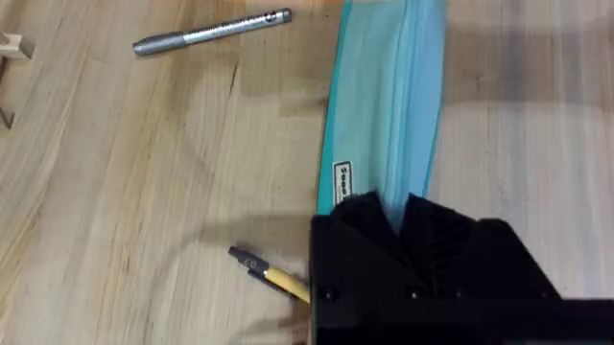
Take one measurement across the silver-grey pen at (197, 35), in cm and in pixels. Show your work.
Real size: about 14.2 cm
Edges: (133, 49), (291, 15)
Size in pixels = sqrt((291 - 133)^2 + (49 - 15)^2) = 162 px
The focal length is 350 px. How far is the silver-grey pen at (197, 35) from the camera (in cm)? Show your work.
Depth = focal length * real size / size in pixels = 350 * 14.2 / 162 = 30.7 cm
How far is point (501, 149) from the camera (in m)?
0.29
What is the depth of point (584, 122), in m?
0.29
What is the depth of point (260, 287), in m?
0.27
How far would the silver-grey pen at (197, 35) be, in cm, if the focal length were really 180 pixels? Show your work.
Depth = focal length * real size / size in pixels = 180 * 14.2 / 162 = 15.8 cm
